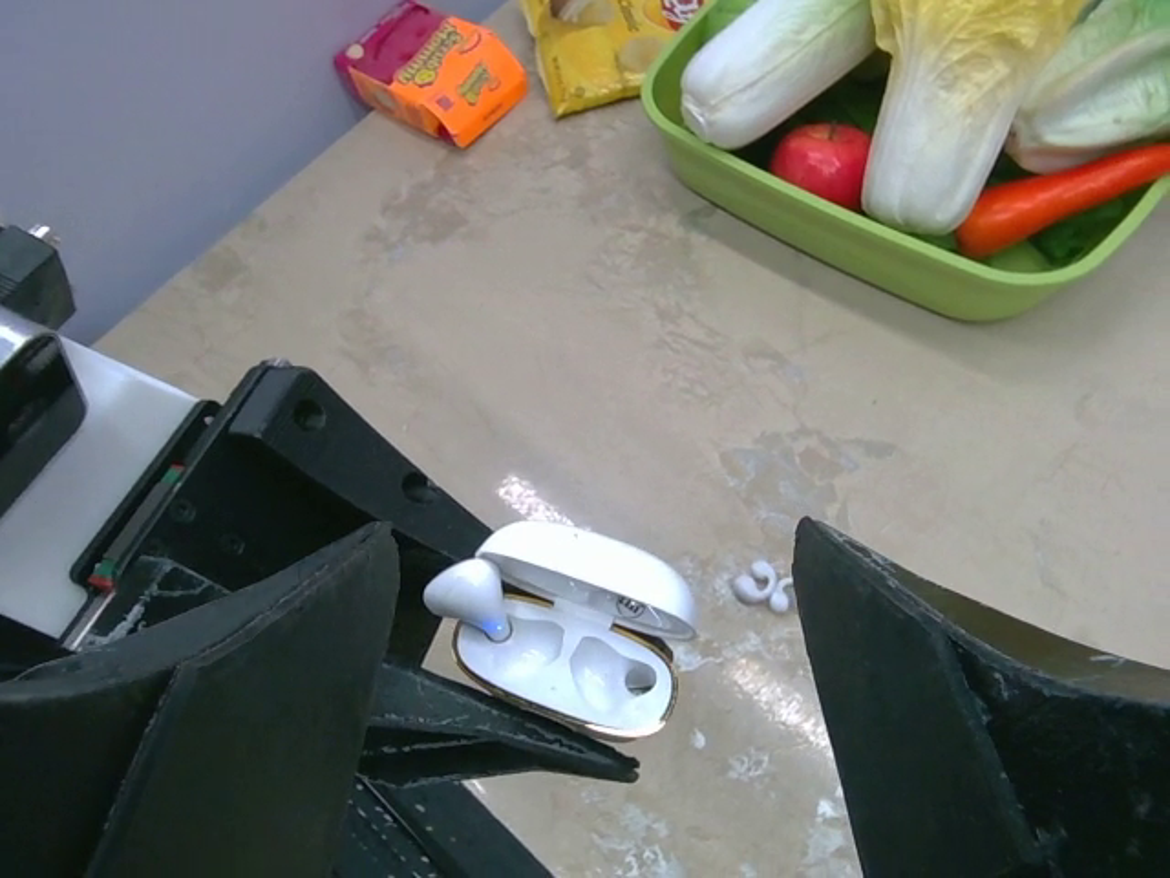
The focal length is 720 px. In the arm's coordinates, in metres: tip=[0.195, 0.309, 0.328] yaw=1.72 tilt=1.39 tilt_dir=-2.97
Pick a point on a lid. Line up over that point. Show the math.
Lid: at (558, 562)
Where the gripper would land: (600, 557)
Offset right in the picture: about -0.009 m
Offset up in the picture: about -0.002 m
Picture right, in the arm's axes = (cos(yaw), sin(yaw)) = (cos(1.72), sin(1.72)) = (-0.149, 0.989)
Picture up, in the arm's axes = (-sin(yaw), cos(yaw)) = (-0.989, -0.149)
Move = offset right * picture right + offset up * picture up = -0.009 * (-0.149, 0.989) + (-0.002) * (-0.989, -0.149) = (0.003, -0.009) m
Goal = tip + move = (0.195, 0.309) + (0.003, -0.009) = (0.198, 0.300) m
Length of the move = sqrt(0.003^2 + (-0.009)^2) = 0.009 m
Already lined up (within 0.02 m)? 0.009 < 0.02, so yes
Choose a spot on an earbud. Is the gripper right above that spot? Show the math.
Earbud: at (465, 593)
Where the gripper would land: (600, 557)
Offset right in the picture: about -0.031 m
Offset up in the picture: about -0.007 m
Picture right, in the arm's axes = (cos(yaw), sin(yaw)) = (cos(1.72), sin(1.72)) = (-0.149, 0.989)
Picture up, in the arm's axes = (-sin(yaw), cos(yaw)) = (-0.989, -0.149)
Move = offset right * picture right + offset up * picture up = -0.031 * (-0.149, 0.989) + (-0.007) * (-0.989, -0.149) = (0.012, -0.030) m
Goal = tip + move = (0.195, 0.309) + (0.012, -0.030) = (0.207, 0.279) m
Length of the move = sqrt(0.012^2 + (-0.030)^2) = 0.032 m
Lined up (within 0.02 m)? 0.032 >= 0.02, so no
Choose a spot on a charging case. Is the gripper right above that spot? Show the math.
Charging case: at (595, 604)
Where the gripper would land: (600, 557)
Offset right in the picture: about -0.003 m
Offset up in the picture: about -0.008 m
Picture right, in the arm's axes = (cos(yaw), sin(yaw)) = (cos(1.72), sin(1.72)) = (-0.149, 0.989)
Picture up, in the arm's axes = (-sin(yaw), cos(yaw)) = (-0.989, -0.149)
Move = offset right * picture right + offset up * picture up = -0.003 * (-0.149, 0.989) + (-0.008) * (-0.989, -0.149) = (0.008, -0.002) m
Goal = tip + move = (0.195, 0.309) + (0.008, -0.002) = (0.203, 0.307) m
Length of the move = sqrt(0.008^2 + (-0.002)^2) = 0.008 m
Lined up (within 0.02 m)? 0.008 < 0.02, so yes
